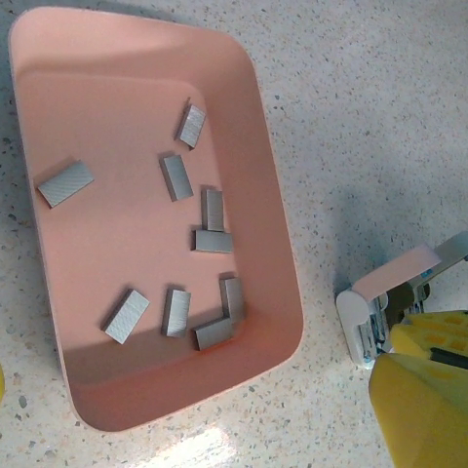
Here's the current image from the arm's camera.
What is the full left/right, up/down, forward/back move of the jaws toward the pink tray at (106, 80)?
left by 4.5 centimeters, up by 5.3 centimeters, forward by 16.0 centimeters
